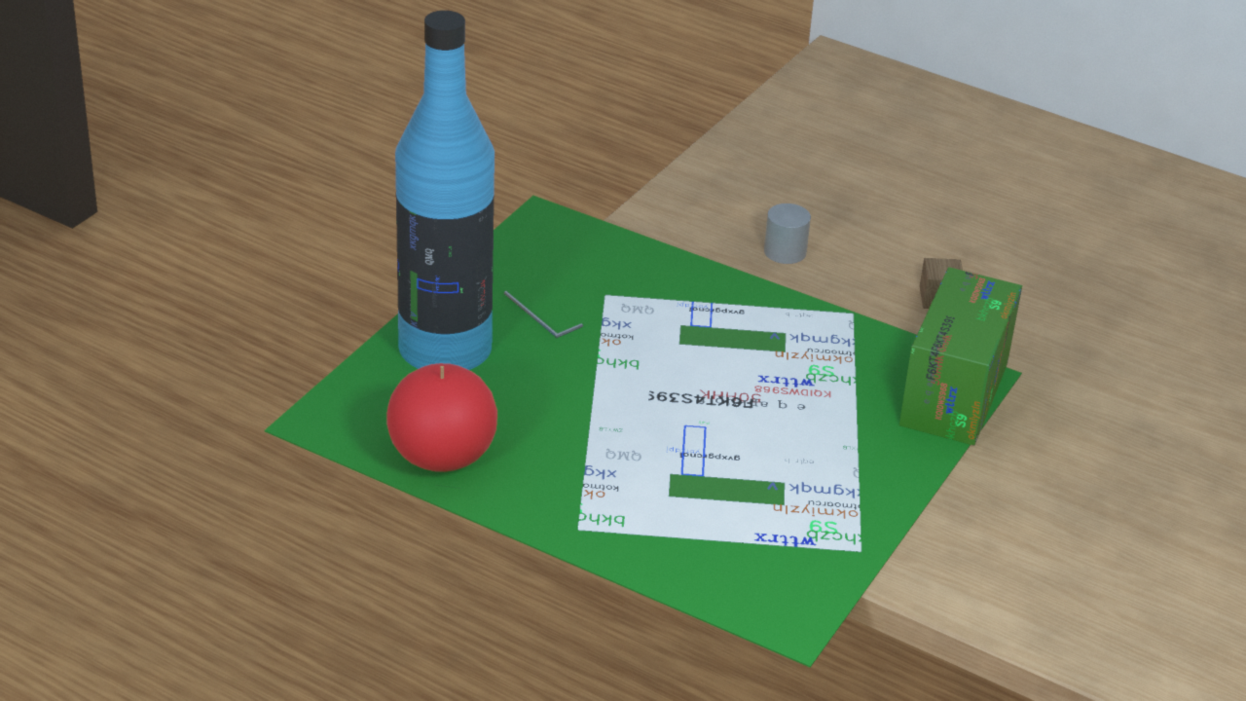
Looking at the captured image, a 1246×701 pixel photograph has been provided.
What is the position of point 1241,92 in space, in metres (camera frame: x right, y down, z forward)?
(0.567, -0.237, 2.049)

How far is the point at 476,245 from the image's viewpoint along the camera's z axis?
1.733 metres

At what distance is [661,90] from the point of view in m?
3.435

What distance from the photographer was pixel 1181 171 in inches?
82.46

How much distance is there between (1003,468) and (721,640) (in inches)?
31.97

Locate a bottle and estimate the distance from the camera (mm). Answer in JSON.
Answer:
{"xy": [445, 212], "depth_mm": 1702}

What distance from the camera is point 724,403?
5.851 ft

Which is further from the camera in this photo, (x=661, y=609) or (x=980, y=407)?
(x=661, y=609)

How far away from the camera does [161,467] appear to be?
105.56 inches

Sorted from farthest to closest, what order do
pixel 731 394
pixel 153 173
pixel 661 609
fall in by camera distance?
pixel 153 173, pixel 661 609, pixel 731 394

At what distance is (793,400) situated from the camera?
5.875ft

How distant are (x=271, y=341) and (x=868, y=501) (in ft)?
4.457

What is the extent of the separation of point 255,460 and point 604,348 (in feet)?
3.203

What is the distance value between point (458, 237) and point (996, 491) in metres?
0.457

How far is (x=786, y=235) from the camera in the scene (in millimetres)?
1926

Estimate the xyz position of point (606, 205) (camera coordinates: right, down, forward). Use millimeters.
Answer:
(-23, -205, 3174)

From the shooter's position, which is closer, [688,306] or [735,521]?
[735,521]

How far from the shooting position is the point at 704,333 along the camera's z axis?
1.856 m
